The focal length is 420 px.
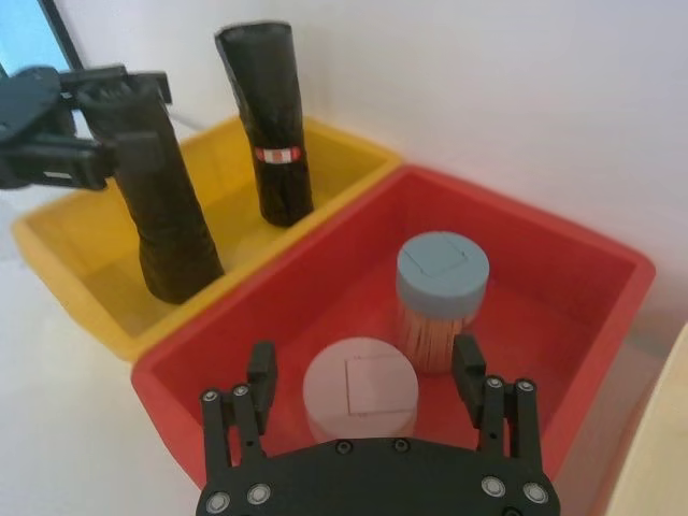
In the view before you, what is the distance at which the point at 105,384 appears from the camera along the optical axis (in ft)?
0.884

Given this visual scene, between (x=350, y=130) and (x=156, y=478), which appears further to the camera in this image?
(x=350, y=130)

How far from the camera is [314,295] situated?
11.03 inches

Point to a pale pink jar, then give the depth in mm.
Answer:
(360, 393), 172 mm

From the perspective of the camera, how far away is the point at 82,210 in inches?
12.29

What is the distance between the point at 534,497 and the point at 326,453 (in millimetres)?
51

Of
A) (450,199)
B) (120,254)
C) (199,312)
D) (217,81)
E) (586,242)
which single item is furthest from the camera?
(217,81)

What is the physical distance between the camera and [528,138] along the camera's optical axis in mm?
264

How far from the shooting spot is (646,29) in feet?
0.649

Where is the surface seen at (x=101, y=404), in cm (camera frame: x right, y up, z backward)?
(-15.2, -9.1, -26.0)

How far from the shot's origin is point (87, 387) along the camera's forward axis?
26.8 cm

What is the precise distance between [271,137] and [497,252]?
18.1 centimetres

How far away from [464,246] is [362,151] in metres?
0.144

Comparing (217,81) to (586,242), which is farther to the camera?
(217,81)

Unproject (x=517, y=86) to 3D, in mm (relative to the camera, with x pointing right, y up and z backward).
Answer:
(103, 103, -251)

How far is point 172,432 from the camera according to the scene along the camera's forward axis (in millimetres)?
181

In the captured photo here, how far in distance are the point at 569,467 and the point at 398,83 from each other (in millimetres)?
264

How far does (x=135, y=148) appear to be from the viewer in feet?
0.739
